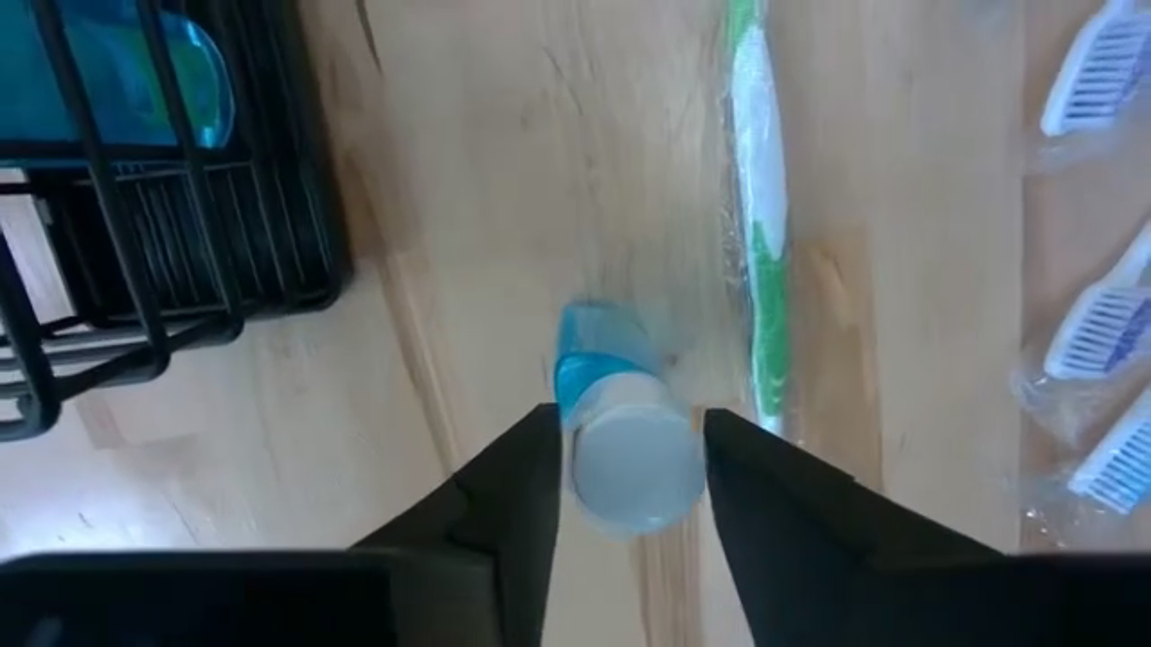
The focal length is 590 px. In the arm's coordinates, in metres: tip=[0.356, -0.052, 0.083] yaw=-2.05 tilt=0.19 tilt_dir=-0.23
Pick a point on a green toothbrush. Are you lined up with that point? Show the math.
Green toothbrush: pixel (758, 132)
Going straight down, the gripper lands at: (634, 430)
Offset right in the image ~ 0.037 m
Offset up in the image ~ 0.064 m
Image right, in the arm's axes = (cos(yaw), sin(yaw)) = (cos(-2.05), sin(-2.05)) = (-0.461, -0.887)
Image up, in the arm's axes = (-sin(yaw), cos(yaw)) = (0.887, -0.461)
Move = offset right * image right + offset up * image up = 0.037 * (-0.461, -0.887) + 0.064 * (0.887, -0.461) = (0.040, -0.062) m
New position = tip + move = (0.356, -0.052) + (0.040, -0.062) = (0.396, -0.114) m
Distance to move = sqrt(0.040**2 + (-0.062)**2) = 0.074 m
Lined up (within 0.02 m)? 0.074 >= 0.02, so no
